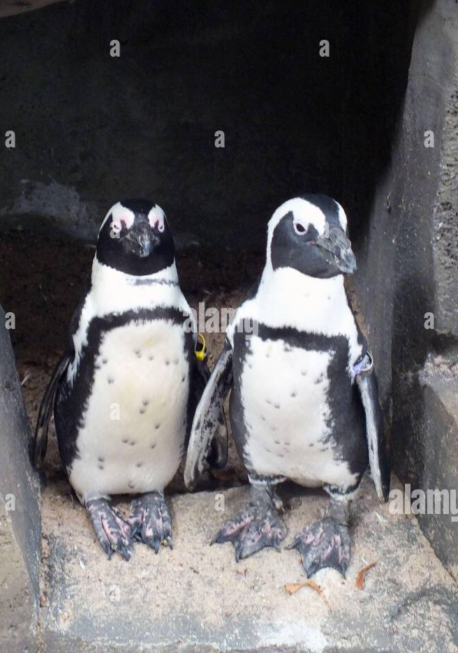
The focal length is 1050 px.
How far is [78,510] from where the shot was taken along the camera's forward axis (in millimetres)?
3462

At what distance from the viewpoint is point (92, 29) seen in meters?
4.46

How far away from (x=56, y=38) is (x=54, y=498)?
6.68 ft

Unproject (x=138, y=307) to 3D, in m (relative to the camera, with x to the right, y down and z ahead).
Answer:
(-0.28, -0.06, 3.23)

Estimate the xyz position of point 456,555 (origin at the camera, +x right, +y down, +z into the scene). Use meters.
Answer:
(0.66, 0.67, 3.05)

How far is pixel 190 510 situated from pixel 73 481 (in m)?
0.40

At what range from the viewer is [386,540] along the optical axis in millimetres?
3306

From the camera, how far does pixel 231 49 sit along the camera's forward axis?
4.53 metres

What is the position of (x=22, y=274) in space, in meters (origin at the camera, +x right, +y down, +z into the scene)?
(-0.90, -0.22, 4.58)

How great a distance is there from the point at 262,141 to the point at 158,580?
7.22 feet

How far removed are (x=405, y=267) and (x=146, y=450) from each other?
1.02 metres

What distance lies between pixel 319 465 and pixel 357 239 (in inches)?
46.4

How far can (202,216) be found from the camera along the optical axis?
4.75 m

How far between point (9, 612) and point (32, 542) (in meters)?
0.25

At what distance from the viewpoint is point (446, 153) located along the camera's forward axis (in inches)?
120

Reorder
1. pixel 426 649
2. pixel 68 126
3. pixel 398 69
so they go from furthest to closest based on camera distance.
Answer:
pixel 68 126 → pixel 398 69 → pixel 426 649

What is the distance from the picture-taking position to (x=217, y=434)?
11.9ft

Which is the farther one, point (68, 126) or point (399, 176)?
point (68, 126)

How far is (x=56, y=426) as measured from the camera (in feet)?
11.5

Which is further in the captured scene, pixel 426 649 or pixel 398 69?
pixel 398 69

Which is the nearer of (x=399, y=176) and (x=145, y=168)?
(x=399, y=176)

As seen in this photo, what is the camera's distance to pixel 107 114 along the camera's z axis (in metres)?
4.58

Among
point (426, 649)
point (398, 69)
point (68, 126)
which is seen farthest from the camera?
point (68, 126)
